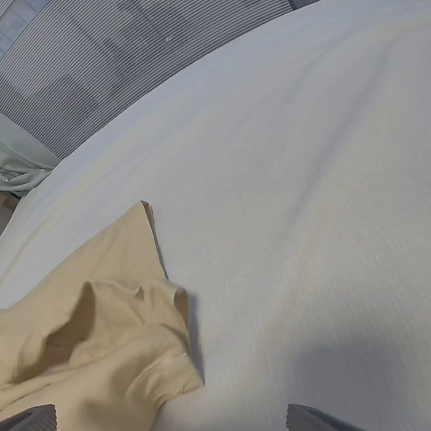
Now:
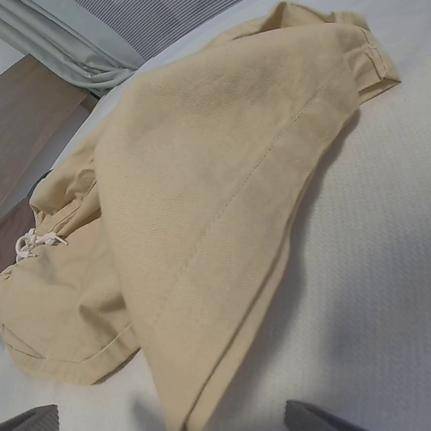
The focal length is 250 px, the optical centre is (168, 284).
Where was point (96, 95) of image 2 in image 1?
[16, 195]
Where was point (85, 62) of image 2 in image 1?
[2, 166]
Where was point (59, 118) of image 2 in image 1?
out of view
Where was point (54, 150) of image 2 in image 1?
out of view
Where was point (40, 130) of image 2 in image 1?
out of view
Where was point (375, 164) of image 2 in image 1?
out of view
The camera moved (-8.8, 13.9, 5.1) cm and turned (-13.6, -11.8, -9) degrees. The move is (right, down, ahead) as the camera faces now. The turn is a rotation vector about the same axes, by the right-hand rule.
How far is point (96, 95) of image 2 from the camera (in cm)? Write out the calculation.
Same point in image 1: (16, 195)
Lens distortion: too large to triangulate
Estimated depth ≈ 108.1 cm
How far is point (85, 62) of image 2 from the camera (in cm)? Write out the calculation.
Same point in image 1: (2, 166)
Lens distortion: too large to triangulate
Estimated depth ≈ 89.0 cm
